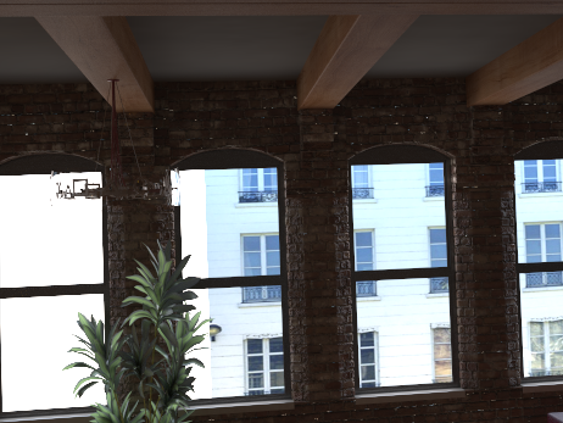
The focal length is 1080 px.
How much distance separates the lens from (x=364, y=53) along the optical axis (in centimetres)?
614

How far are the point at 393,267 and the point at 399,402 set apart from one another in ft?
3.80

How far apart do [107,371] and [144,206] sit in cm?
174

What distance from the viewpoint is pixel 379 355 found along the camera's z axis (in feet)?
30.7

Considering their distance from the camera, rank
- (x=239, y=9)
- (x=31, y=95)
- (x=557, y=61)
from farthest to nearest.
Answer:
1. (x=31, y=95)
2. (x=557, y=61)
3. (x=239, y=9)

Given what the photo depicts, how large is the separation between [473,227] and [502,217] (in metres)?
0.28

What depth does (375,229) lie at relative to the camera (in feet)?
30.9

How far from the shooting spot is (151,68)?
8.35m

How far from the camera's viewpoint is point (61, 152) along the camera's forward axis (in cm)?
907

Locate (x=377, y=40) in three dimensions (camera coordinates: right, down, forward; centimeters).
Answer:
(51, -91, 574)

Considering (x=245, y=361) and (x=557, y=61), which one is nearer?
(x=557, y=61)

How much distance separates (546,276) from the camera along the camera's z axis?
31.1 feet

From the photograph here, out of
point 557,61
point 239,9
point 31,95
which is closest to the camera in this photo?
point 239,9

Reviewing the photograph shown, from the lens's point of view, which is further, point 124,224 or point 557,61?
point 124,224

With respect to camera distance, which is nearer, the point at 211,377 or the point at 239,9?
the point at 239,9

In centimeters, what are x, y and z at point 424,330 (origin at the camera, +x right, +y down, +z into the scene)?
(125, 104, 939)

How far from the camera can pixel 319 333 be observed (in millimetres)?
9171

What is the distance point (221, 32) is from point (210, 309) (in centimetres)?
312

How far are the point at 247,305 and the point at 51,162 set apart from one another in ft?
6.60

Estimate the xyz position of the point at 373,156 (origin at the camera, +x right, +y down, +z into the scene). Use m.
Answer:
(0.80, -0.48, 9.38)

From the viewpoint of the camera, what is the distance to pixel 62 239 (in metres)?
9.26

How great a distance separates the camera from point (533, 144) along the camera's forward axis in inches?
365

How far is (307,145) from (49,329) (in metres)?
2.61
